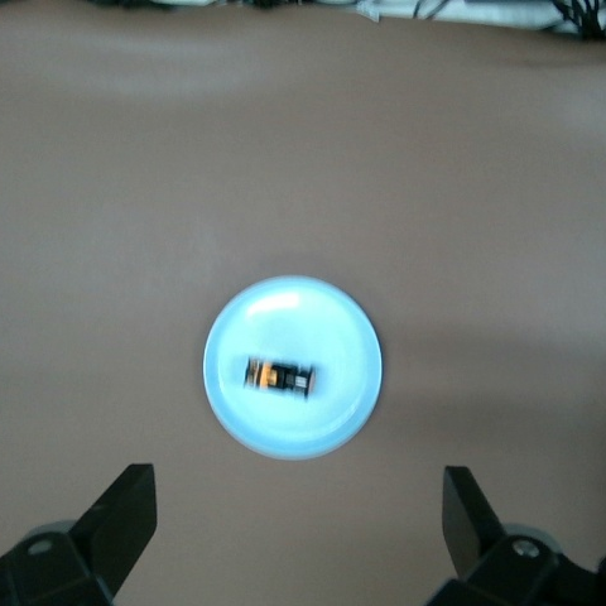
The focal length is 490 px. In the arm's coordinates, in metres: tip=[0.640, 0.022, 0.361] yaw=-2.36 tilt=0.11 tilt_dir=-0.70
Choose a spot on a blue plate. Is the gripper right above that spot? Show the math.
Blue plate: pixel (293, 321)
Going straight down, the gripper lands at: (324, 374)
Offset right in the picture ≈ -0.031 m
Offset up in the picture ≈ 0.056 m
Picture right, in the arm's axes = (cos(yaw), sin(yaw)) = (cos(-2.36), sin(-2.36)) = (-0.710, -0.704)
Picture up, in the arm's axes = (-sin(yaw), cos(yaw)) = (0.704, -0.710)
Move = offset right × picture right + offset up × picture up = -0.031 × (-0.710, -0.704) + 0.056 × (0.704, -0.710) = (0.061, -0.018) m
Goal = tip + move = (0.640, 0.022) + (0.061, -0.018) = (0.701, 0.004) m
Length of the move = √(0.061² + (-0.018)²) = 0.064 m
Lined up (within 0.02 m)? 0.064 ≥ 0.02, so no
